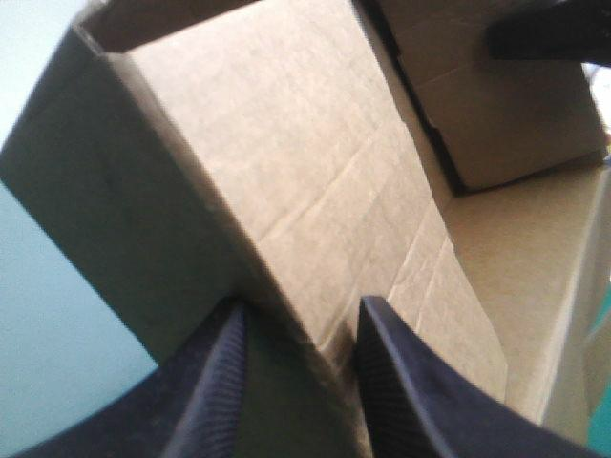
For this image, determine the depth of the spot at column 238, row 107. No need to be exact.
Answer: 12 centimetres
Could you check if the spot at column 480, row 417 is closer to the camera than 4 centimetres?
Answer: nope
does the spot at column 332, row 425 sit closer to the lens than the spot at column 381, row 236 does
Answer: yep
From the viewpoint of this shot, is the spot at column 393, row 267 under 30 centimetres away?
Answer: yep
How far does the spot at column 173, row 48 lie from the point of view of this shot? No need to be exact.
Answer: 10 centimetres
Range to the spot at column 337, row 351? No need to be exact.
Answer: 12 centimetres
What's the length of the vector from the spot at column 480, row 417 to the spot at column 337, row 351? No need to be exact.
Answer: 5 centimetres
